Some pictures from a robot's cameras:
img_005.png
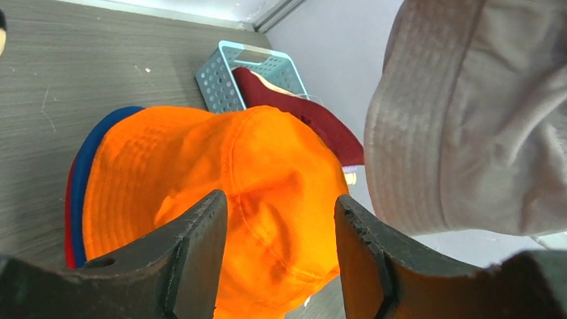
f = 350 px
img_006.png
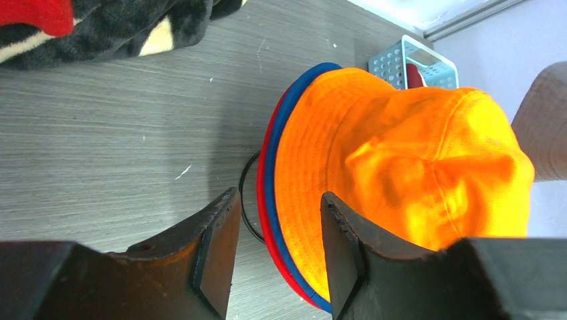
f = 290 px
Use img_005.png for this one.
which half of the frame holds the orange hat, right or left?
left
